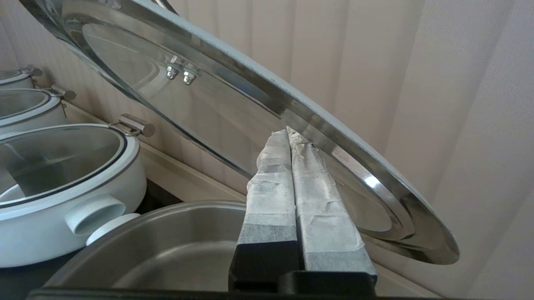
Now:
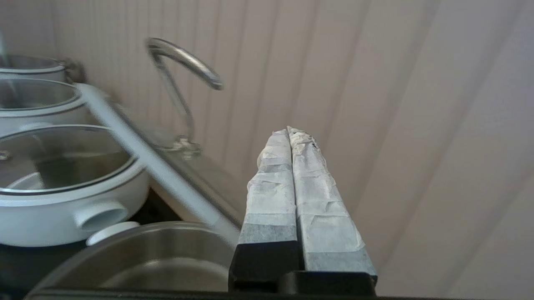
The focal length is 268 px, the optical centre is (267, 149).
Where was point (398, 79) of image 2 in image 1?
out of view
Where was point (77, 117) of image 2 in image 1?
[52, 120]
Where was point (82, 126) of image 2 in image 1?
[59, 127]
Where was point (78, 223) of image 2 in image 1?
[72, 228]
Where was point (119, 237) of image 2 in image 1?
[121, 231]
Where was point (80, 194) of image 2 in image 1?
[68, 195]
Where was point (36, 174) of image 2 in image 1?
[19, 186]
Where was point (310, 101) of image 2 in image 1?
[309, 34]
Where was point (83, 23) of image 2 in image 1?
[36, 20]
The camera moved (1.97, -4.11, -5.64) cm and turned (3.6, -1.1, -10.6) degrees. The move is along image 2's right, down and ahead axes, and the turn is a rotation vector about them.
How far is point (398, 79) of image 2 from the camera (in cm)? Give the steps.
Match in image 1: out of view, so can't triangulate
Depth: about 32.7 cm
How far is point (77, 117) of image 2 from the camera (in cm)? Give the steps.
Match in image 1: (52, 120)
Lens distortion: small
Without the rotation = (52, 120) rotated by (-3.6, 1.1, 10.6) degrees = (69, 100)
Shift in y = 100 - 117 = -17 px
Pixels from centre = 100 - 149 = -49 px
Depth = (focal length * move down - pixels from centre * move ahead) / shift = (268 * (-4.11) - (-49) * (-5.64)) / (-17) = (-1101.48 - 276.36) / (-17) = -1377.84 / (-17) = 81.0 cm
